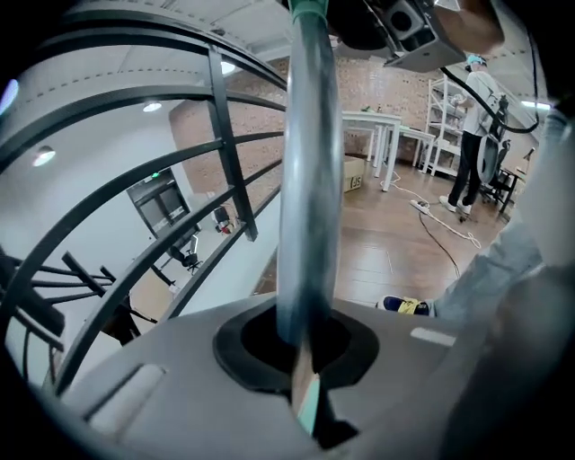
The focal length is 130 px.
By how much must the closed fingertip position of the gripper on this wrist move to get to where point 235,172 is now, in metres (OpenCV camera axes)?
(-0.204, -0.254, 0.348)

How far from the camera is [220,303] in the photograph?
0.409 m

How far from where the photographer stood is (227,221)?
5.105m

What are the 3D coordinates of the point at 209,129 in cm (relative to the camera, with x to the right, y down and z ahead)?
(-234.5, -288.4, 314.8)

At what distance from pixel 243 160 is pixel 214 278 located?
3671 millimetres

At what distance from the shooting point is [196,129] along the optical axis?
10.562ft

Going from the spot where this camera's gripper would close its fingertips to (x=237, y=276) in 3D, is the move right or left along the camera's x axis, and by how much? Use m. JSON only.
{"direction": "left", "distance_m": 0.211}

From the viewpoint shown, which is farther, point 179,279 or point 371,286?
point 179,279

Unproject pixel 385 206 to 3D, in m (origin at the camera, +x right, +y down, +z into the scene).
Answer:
(0.781, -0.174, 0.962)

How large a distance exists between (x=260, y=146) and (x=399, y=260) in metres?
3.500

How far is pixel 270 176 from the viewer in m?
3.636

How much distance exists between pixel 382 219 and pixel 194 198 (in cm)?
605.9

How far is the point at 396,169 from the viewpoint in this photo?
5.660 feet

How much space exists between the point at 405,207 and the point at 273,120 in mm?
3092

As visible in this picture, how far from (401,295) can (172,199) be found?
6.600 m

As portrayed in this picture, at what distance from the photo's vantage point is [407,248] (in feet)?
2.061

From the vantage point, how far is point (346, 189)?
3.845 ft

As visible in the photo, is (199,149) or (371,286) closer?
(199,149)

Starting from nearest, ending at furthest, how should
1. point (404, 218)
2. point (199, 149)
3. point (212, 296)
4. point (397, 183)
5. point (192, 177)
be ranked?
1. point (199, 149)
2. point (212, 296)
3. point (404, 218)
4. point (397, 183)
5. point (192, 177)

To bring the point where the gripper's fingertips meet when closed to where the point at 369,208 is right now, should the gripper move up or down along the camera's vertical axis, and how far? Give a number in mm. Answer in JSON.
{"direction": "up", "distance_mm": 198}

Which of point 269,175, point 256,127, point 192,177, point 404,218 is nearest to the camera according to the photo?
point 404,218

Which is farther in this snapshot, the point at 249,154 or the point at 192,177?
the point at 192,177

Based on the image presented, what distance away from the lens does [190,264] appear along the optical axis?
3.672m

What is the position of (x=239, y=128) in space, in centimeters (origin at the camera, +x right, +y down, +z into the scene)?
(-127.6, -252.2, 290.5)

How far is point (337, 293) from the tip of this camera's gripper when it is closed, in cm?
50.7

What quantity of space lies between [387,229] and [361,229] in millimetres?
182

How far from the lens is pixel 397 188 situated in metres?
1.206
